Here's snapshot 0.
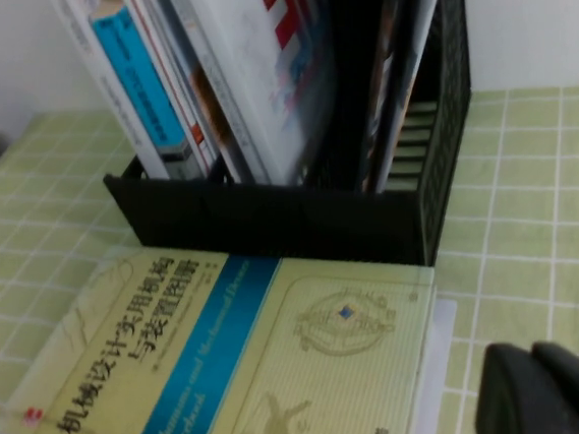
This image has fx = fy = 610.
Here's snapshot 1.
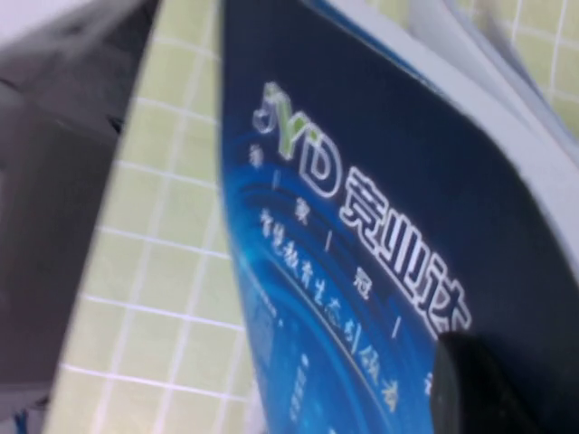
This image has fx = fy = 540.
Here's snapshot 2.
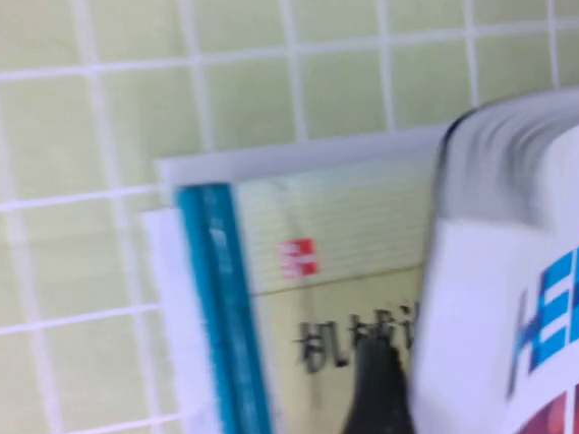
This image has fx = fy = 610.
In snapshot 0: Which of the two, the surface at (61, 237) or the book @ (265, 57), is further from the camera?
The surface at (61, 237) sits farther back.
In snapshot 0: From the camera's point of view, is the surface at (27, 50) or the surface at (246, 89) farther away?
The surface at (27, 50) is deeper.
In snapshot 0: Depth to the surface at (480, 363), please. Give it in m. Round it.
Approximately 0.42 m.
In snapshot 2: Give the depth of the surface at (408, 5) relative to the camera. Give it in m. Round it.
Looks like 0.30 m.
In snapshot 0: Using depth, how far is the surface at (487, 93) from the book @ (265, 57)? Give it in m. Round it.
It comes to 0.27 m.
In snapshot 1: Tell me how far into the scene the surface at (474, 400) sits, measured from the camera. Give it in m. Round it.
I'd say 0.09 m.
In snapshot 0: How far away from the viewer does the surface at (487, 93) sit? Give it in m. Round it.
Looks like 0.63 m.
